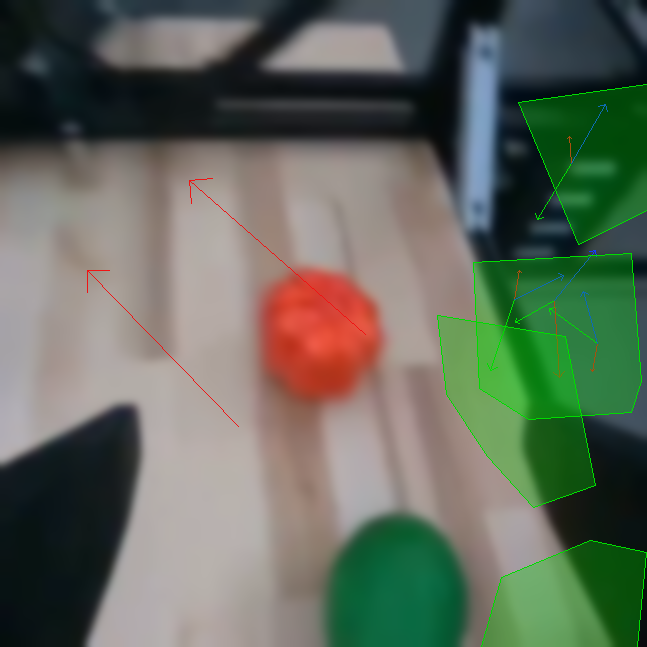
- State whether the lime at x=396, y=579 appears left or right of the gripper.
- Looks like right.
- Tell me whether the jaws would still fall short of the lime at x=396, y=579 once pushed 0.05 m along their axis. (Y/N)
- Y
